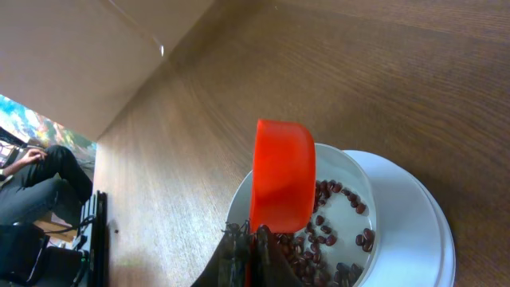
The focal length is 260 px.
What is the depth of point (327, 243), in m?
0.198
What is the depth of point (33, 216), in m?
1.336
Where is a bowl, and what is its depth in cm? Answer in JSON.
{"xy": [337, 167], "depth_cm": 20.1}
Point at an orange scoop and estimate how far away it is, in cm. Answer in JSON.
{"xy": [284, 156], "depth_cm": 11.0}
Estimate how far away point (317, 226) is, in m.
0.210
